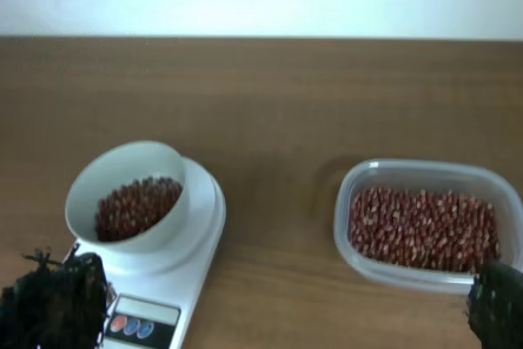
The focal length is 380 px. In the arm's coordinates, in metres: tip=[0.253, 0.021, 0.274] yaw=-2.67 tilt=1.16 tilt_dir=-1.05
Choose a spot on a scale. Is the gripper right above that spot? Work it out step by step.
Scale: pixel (186, 267)
Where the gripper would land: below the picture
Gap right in the picture: about -0.136 m
Gap up in the picture: about 0.119 m
Picture right, in the arm's axes = (cos(yaw), sin(yaw)) = (cos(-2.67), sin(-2.67)) = (-0.891, -0.454)
Picture up, in the arm's axes = (-sin(yaw), cos(yaw)) = (0.454, -0.891)
Move = gap right * picture right + gap up * picture up = -0.136 * (-0.891, -0.454) + 0.119 * (0.454, -0.891) = (0.175, -0.044) m
Goal = tip + move = (0.253, 0.021) + (0.175, -0.044) = (0.428, -0.023) m
Distance to move = sqrt(0.175^2 + (-0.044)^2) = 0.180 m
Lined up (within 0.02 m)? 0.180 >= 0.02, so no
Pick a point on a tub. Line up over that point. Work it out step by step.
Tub: pixel (429, 228)
Where the gripper would land: below the picture
Gap right in the picture: about 0.104 m
Gap up in the picture: about 0.144 m
Picture right, in the arm's axes = (cos(yaw), sin(yaw)) = (cos(-2.67), sin(-2.67)) = (-0.891, -0.454)
Picture up, in the arm's axes = (-sin(yaw), cos(yaw)) = (0.454, -0.891)
Move = gap right * picture right + gap up * picture up = 0.104 * (-0.891, -0.454) + 0.144 * (0.454, -0.891) = (-0.027, -0.176) m
Goal = tip + move = (0.253, 0.021) + (-0.027, -0.176) = (0.226, -0.155) m
Distance to move = sqrt((-0.027)^2 + (-0.176)^2) = 0.178 m
Already lined up (within 0.02 m)? 0.178 >= 0.02, so no
